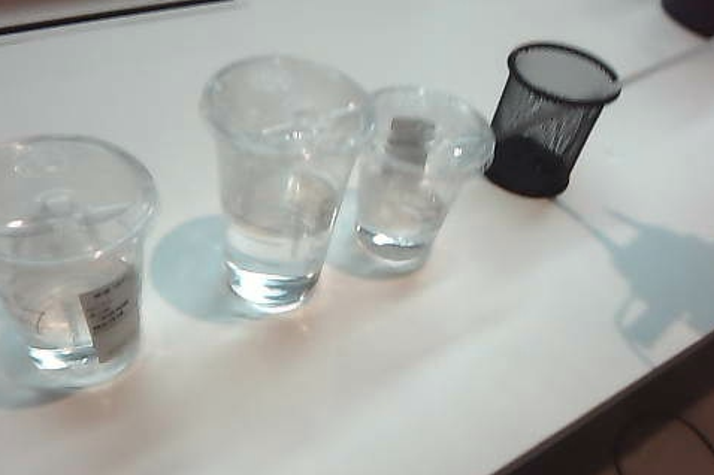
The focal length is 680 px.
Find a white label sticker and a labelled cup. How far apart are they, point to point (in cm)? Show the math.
White label sticker: at (109, 306), depth: about 35.2 cm
Labelled cup: at (53, 211), depth: about 32.1 cm
Gap in the image plane: about 4.9 cm
Depth gap = 35.2 - 32.1 = 3.1 cm
Total distance = sqrt(gap in the image plane^2 + depth gap^2) = sqrt(4.9^2 + 3.1^2) = 5.8 cm
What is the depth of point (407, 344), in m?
0.458
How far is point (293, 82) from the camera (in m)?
0.381
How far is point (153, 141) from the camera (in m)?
0.559
